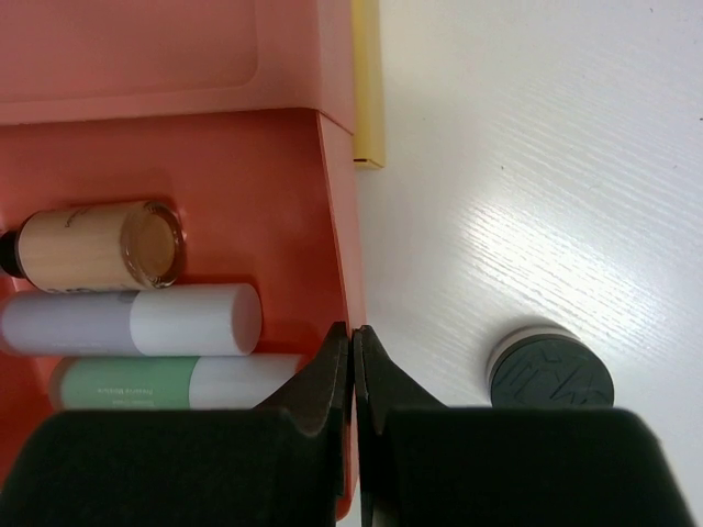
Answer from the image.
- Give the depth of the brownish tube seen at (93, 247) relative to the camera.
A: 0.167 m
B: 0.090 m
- A
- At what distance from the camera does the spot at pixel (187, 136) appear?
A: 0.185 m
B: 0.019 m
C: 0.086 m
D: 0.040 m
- A
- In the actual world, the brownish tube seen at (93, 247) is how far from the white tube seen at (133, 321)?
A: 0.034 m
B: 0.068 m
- A
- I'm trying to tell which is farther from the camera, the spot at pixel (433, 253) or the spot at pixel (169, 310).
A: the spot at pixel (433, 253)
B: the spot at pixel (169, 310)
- A
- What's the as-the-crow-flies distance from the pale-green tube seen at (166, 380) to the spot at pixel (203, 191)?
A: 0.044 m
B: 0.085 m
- B
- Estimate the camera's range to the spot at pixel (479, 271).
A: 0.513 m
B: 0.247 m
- B
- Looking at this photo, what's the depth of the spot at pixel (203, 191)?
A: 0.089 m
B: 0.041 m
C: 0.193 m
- C
